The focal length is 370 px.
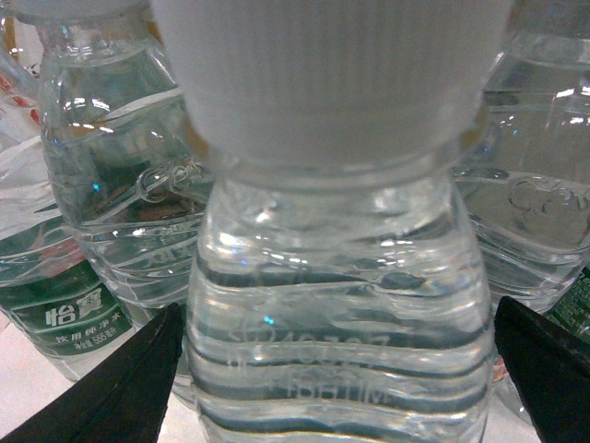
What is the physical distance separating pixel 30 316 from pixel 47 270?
2.9 centimetres

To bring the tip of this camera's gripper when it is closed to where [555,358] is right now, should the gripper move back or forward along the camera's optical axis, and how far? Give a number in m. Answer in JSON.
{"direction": "back", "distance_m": 0.023}

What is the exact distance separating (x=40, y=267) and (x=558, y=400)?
176 millimetres

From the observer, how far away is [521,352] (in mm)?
88

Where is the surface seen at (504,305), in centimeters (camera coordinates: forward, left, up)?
(9.5, -5.3, -2.0)

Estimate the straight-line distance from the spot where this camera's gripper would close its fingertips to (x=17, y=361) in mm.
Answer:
271

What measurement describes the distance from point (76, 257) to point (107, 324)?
1.75 inches

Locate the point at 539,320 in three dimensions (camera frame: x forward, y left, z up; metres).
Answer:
(0.087, -0.057, -0.022)

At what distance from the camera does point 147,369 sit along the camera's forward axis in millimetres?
80

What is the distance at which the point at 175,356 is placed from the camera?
9.4 centimetres

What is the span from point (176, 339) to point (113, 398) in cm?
2.7

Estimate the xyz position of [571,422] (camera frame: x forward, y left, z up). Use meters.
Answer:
(0.075, -0.056, -0.040)

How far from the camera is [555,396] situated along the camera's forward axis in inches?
3.10

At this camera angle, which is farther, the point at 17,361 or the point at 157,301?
the point at 17,361

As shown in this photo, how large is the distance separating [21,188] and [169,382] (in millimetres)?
91

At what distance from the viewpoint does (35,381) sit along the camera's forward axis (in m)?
0.246

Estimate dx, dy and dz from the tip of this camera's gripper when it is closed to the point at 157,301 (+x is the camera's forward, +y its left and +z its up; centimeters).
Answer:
(3.2, 6.2, -0.3)

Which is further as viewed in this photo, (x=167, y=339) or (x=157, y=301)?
(x=157, y=301)

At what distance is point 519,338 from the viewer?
8.8 cm

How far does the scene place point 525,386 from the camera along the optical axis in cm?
8.7

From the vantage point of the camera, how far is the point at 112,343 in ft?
0.615

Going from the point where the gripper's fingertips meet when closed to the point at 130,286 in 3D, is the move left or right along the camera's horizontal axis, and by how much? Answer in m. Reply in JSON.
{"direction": "left", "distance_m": 0.071}

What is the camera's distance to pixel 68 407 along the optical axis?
0.064 m

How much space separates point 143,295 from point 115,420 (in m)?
0.068

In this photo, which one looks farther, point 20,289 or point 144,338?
point 20,289

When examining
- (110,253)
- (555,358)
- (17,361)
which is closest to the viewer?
(555,358)

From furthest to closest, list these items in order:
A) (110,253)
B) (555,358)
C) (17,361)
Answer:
(17,361) > (110,253) > (555,358)
